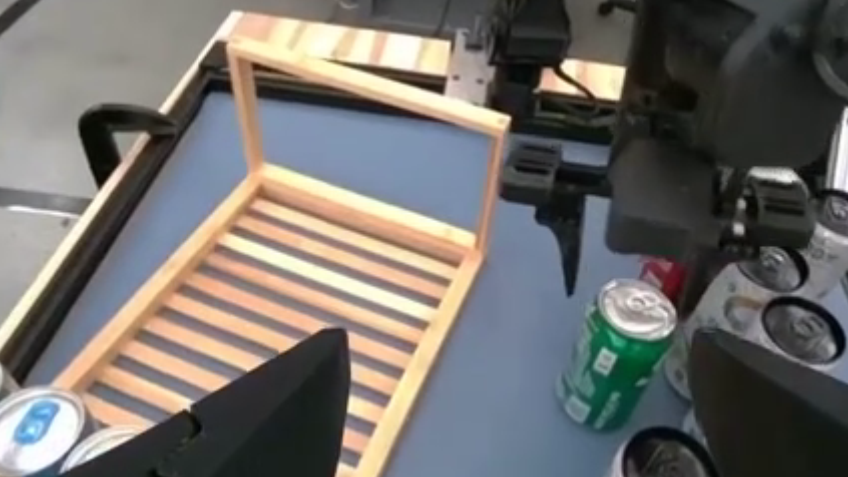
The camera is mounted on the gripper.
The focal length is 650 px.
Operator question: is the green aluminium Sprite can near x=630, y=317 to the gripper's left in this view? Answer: No.
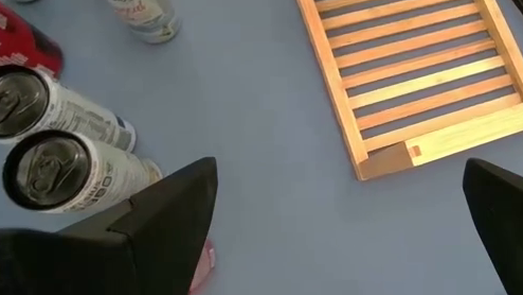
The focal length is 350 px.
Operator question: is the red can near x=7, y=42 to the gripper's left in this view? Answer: Yes.
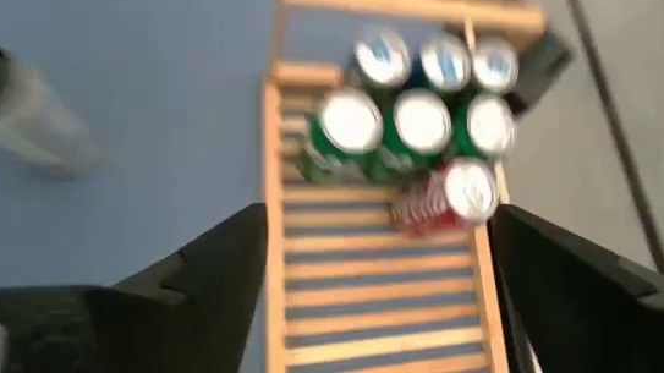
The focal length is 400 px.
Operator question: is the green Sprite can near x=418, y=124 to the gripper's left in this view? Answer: No.
